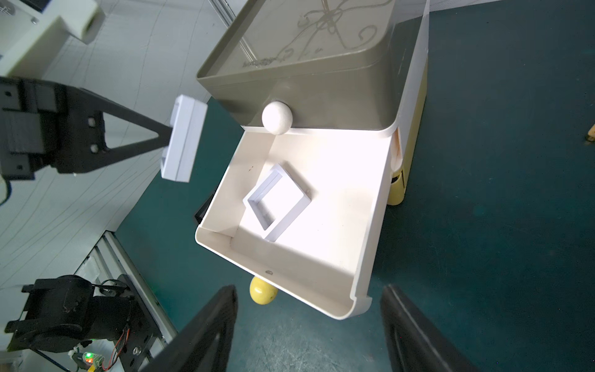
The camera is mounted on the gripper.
(1) What's the front-to-back distance from the grey top tier at (x=321, y=94) to the point at (x=503, y=338), relative to the camera? Measure in centimeters.
Solution: 3.2 centimetres
(2) Which one is closer up, the point at (x=291, y=89) or the point at (x=478, y=128)?
Solution: the point at (x=291, y=89)
(3) Estimate the camera's range to the point at (x=348, y=53). Measure in centimeters.
Solution: 13.0 centimetres
(4) What's the z-distance of the point at (x=147, y=22) from the camera? Measure in centimeters.
Solution: 55.5 centimetres
(5) Estimate depth: the point at (x=360, y=285). Measure in centimeters.
Solution: 16.1 centimetres
(6) What's the distance to the point at (x=285, y=336) from the camera position? Measure in centimeters.
Solution: 27.4 centimetres
(7) distance from the grey top tier at (x=321, y=94) to the point at (x=503, y=338)? Measure in centimeters.
Solution: 27.0 centimetres
(8) dist the point at (x=285, y=336) to the point at (x=147, y=22)? Measure in centimeters.
Solution: 75.9 centimetres
